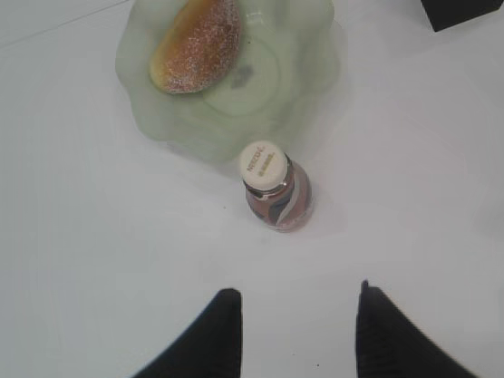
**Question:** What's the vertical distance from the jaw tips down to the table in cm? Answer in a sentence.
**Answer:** I'd estimate 32.2 centimeters.

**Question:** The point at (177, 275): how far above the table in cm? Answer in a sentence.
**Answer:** Its height is 0.0 centimeters.

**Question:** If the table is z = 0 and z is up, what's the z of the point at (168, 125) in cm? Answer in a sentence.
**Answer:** It's 3.1 centimeters up.

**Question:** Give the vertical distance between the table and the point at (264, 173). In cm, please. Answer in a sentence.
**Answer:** Its height is 16.5 centimeters.

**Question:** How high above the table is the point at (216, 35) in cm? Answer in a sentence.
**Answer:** It's 5.7 centimeters up.

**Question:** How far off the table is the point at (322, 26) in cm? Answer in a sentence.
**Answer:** Its height is 4.3 centimeters.

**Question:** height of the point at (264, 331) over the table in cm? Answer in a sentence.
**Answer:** Its height is 0.0 centimeters.

